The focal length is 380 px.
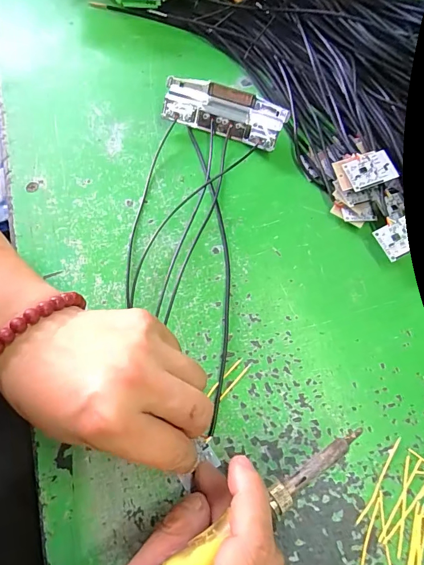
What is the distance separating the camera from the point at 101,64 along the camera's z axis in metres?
0.347

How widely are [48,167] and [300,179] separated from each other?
20.0 cm

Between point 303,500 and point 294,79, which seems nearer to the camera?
point 303,500

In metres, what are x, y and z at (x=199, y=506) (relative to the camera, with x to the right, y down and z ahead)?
(-0.006, 0.113, 0.192)

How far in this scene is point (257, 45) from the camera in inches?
13.25

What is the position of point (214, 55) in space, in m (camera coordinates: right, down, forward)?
(0.002, -0.209, 0.352)

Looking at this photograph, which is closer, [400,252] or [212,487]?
[212,487]

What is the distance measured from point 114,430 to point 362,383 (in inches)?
6.27

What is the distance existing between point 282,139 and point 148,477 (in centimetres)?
26.6

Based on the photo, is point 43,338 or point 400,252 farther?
point 400,252

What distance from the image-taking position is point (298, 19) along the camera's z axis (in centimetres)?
34.2

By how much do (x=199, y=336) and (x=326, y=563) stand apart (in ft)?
0.475

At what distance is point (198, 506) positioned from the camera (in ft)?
0.630

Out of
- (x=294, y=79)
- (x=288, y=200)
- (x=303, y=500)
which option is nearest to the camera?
(x=303, y=500)

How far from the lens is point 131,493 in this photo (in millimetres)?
220

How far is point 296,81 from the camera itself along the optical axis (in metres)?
0.328

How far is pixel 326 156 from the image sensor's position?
0.304 metres

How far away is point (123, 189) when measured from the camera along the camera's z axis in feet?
0.970

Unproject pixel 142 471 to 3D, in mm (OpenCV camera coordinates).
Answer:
(-41, 112, 225)

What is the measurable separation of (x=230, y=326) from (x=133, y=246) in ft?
0.302

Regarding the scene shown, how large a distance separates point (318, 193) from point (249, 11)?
0.192 m

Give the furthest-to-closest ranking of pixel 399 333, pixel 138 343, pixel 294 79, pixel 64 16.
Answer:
pixel 64 16, pixel 294 79, pixel 399 333, pixel 138 343

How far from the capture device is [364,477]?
224 mm
